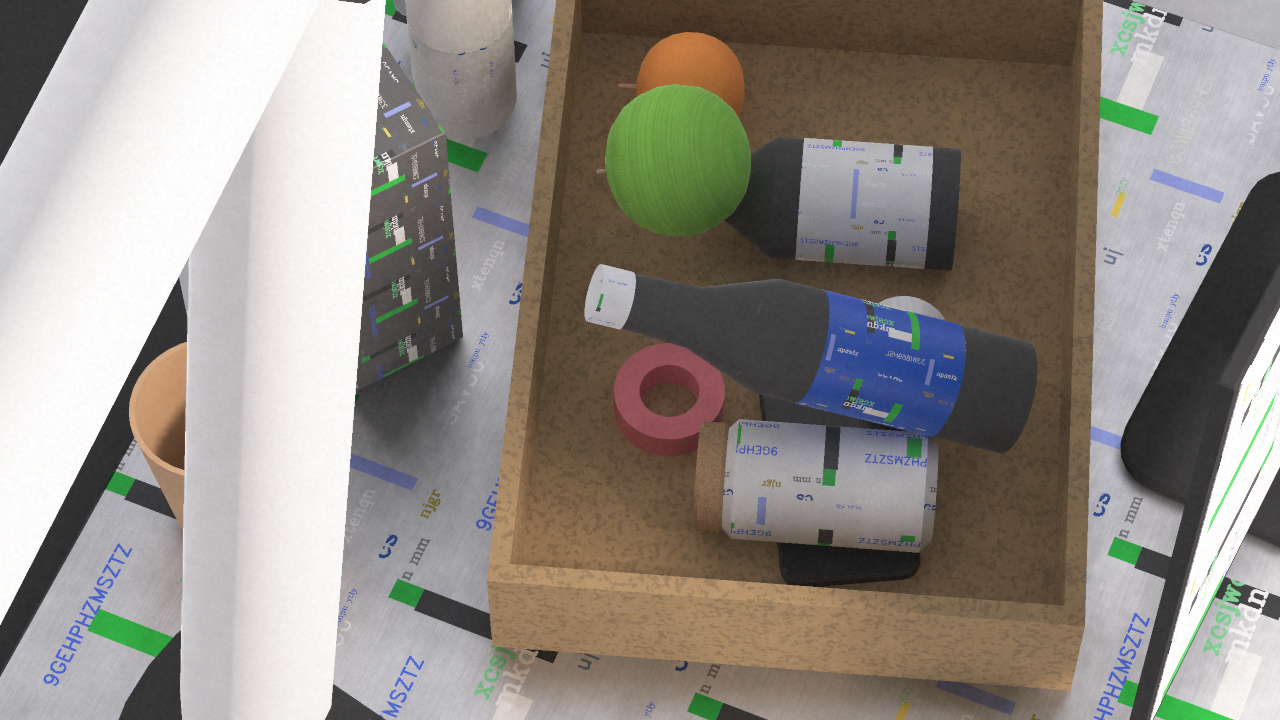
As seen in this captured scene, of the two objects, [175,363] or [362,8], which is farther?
[175,363]

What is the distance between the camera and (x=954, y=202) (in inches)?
79.17

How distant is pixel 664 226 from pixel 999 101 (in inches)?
9.73

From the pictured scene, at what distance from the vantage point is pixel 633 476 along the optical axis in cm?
199.9

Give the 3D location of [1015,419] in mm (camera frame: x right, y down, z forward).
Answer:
(193, 31, 1926)

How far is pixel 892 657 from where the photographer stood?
1.923 metres

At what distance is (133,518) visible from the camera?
6.532 ft

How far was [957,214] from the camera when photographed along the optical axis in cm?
201.1

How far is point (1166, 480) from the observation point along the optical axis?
6.526 ft

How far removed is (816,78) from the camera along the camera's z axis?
6.982 ft

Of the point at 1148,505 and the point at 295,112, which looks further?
the point at 1148,505

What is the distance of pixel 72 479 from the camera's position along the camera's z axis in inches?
48.51

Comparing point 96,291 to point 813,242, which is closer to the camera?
point 96,291

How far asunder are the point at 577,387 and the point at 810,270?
14.7 cm

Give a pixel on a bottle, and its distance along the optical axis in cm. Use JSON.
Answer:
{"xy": [852, 202], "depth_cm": 201.3}

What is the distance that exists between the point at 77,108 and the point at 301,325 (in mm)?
243

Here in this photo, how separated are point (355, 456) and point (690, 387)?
18.4cm

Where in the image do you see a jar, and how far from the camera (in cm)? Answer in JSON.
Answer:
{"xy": [816, 485], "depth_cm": 192.8}

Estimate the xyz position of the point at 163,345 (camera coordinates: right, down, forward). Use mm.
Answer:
(-379, -12, 2991)
